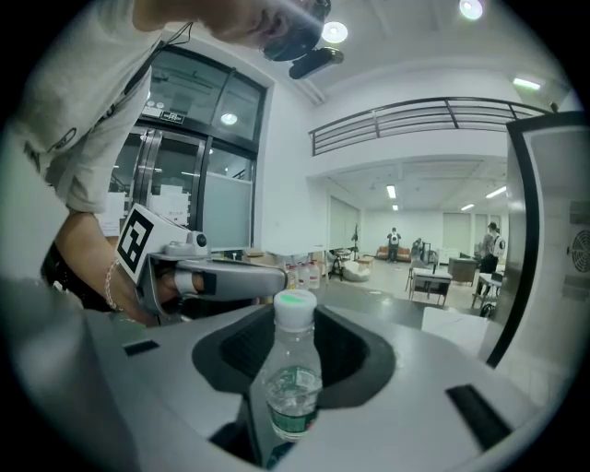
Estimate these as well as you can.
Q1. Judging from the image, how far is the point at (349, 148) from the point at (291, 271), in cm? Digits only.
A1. 260.5

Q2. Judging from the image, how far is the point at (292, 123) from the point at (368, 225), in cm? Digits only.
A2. 599.6

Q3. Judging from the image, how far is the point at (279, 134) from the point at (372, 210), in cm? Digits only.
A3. 610.2

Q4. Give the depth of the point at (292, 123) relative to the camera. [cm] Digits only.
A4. 272.7

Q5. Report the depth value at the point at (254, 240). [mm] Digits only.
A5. 2497

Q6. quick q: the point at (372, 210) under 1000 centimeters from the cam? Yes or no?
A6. Yes.

